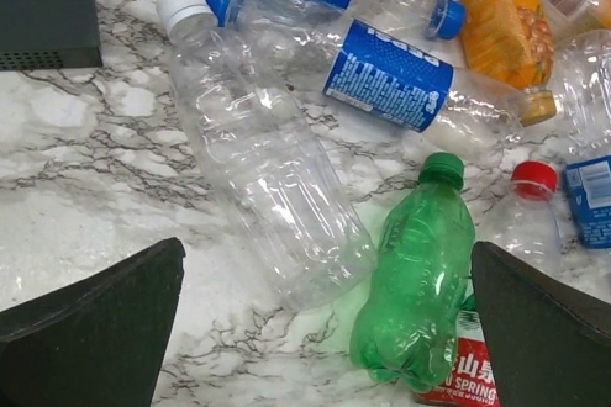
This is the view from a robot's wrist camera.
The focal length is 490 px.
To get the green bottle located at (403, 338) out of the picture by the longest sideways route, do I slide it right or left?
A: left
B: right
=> A
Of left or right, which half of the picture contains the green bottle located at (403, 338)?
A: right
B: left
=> A
